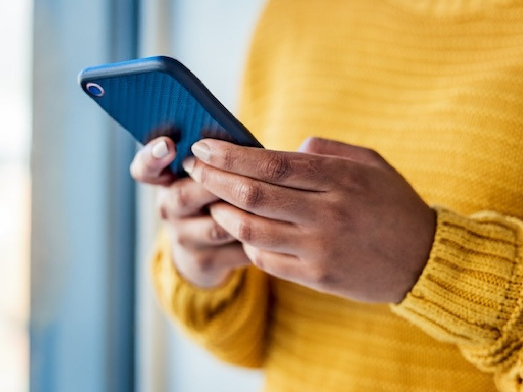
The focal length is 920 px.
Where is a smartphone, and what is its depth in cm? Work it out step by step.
Pixel: (162, 104)
Edge pixels: (81, 71), (261, 145)
Size in pixels = √((261 − 81)² + (145 − 71)²) = 195 px
True size ≈ 11.3 cm
Depth = focal length × true size / size in pixels = 920 × 11.3 / 195 = 53.3 cm
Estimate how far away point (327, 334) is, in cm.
67.6
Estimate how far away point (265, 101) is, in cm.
78.3
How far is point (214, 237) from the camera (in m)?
0.609
